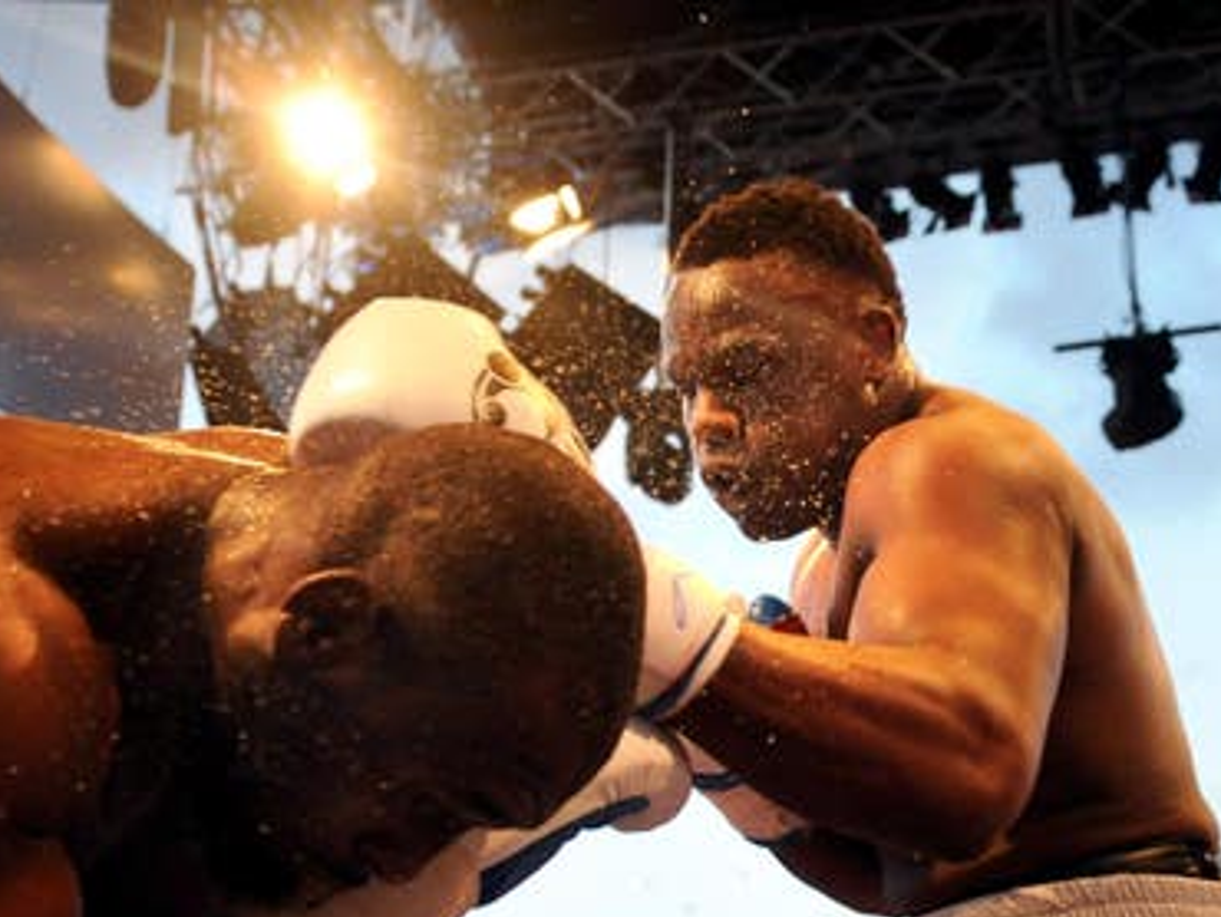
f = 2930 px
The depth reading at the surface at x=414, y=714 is 1.71 metres.
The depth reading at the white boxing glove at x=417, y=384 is 1.86 metres.
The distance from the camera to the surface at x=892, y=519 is 2.17 metres.
